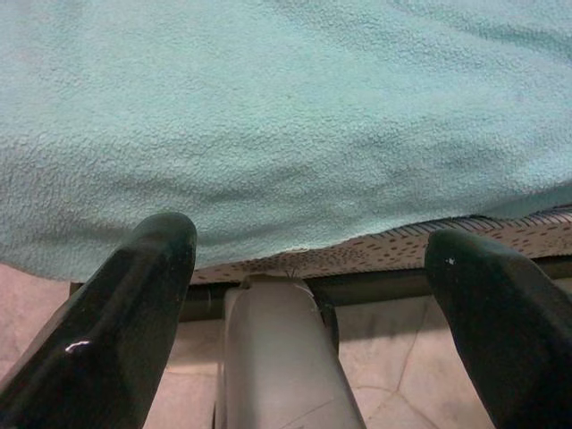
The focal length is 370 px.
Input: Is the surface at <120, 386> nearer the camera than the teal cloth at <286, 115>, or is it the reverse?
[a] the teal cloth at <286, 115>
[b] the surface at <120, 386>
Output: [b]
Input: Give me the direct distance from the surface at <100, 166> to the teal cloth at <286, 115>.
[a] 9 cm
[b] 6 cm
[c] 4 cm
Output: [a]
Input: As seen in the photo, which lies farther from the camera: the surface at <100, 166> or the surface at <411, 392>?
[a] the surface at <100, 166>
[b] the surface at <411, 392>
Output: [b]
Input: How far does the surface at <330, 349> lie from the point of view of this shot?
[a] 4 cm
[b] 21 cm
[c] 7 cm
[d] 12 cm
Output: [b]
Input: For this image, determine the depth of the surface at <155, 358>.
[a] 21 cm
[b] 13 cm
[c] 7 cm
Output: [c]
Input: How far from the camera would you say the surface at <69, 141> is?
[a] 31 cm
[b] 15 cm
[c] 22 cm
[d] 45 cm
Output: [b]
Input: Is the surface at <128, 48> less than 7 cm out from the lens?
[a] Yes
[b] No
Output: [b]
